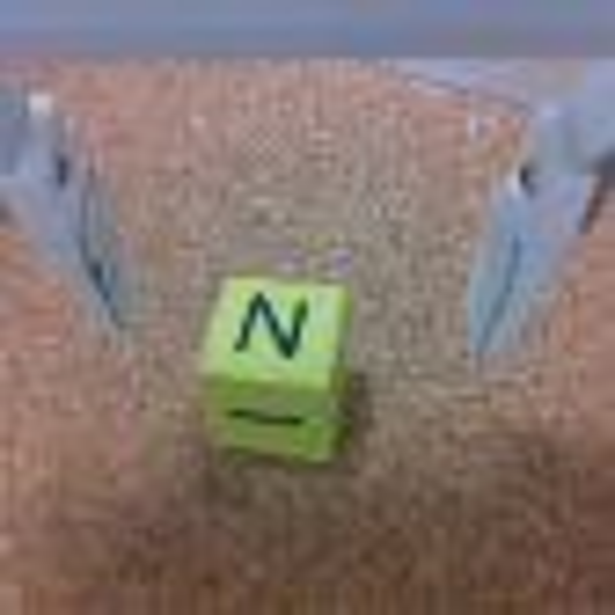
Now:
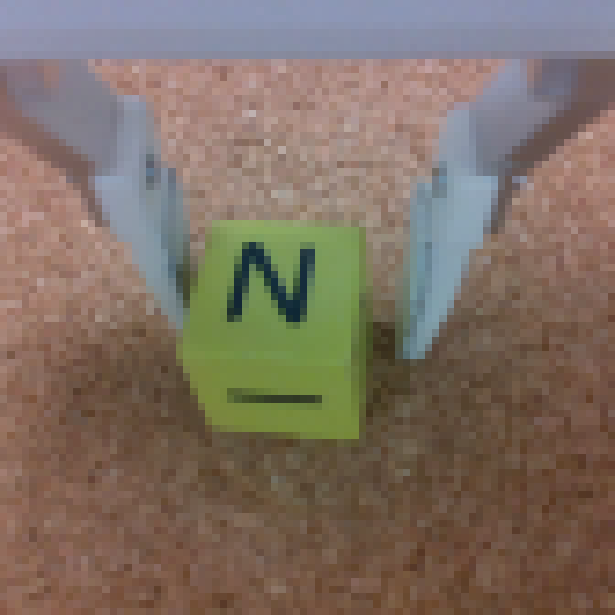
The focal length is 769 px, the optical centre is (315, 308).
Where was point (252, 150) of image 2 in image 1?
[261, 228]
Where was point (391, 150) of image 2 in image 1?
[375, 238]
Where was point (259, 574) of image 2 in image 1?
[242, 561]
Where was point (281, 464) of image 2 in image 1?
[267, 477]
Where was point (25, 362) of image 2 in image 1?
[62, 384]
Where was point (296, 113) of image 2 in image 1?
[299, 204]
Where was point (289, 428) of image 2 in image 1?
[275, 447]
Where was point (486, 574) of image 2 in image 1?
[425, 571]
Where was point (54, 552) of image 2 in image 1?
[76, 534]
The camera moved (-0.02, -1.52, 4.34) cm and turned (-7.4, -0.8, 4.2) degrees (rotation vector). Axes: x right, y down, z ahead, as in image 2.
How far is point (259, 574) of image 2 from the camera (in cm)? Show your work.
Same point in image 1: (242, 561)
Lens distortion: small
Without the rotation = (242, 561) rotated by (7.4, 0.8, -4.2) degrees = (270, 459)
Parallax in y = 459 - 574 = -115 px
Pixels from centre = 459 - 308 = 151 px
Depth = (focal length · move down - pixels from centre · move ahead) / parallax = (769 · (-1.52) - 151 · 4.34) / (-115) = (-1168.88 - 655.34) / (-115) = -1824.22 / (-115) = 15.9 cm
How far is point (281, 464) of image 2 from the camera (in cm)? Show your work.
Same point in image 1: (267, 477)
Lens distortion: small
Without the rotation = (267, 477) rotated by (7.4, 0.8, -4.2) degrees = (287, 378)
Parallax in y = 378 - 464 = -86 px
Pixels from centre = 378 - 308 = 70 px
Depth = (focal length · move down - pixels from centre · move ahead) / parallax = (769 · (-1.52) - 70 · 4.34) / (-86) = (-1168.88 - 303.8) / (-86) = -1472.68 / (-86) = 17.1 cm
